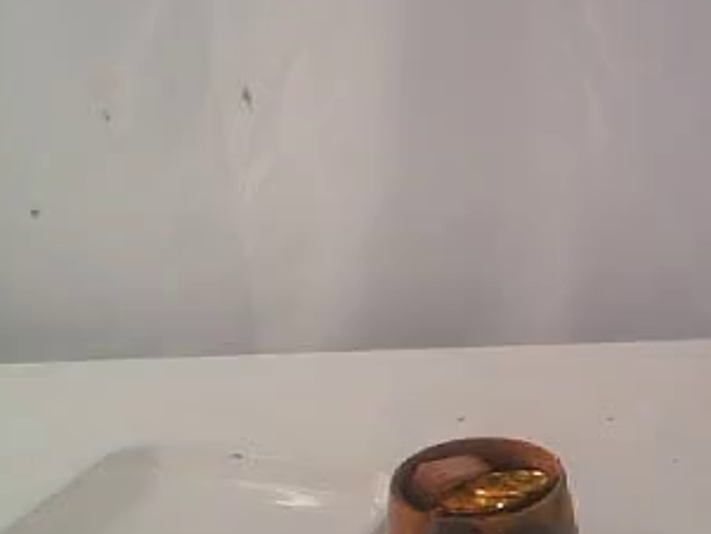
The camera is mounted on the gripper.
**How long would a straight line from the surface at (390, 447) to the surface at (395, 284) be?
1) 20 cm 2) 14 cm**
1

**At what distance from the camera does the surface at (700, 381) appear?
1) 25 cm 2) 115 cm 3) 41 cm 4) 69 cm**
4

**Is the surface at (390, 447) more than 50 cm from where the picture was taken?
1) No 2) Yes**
2

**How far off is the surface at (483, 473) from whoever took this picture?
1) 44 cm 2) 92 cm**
1

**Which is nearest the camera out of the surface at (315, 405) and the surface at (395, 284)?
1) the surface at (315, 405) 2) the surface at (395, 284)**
1

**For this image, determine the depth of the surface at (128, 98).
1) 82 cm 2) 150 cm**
1

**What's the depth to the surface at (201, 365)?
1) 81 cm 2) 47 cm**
1

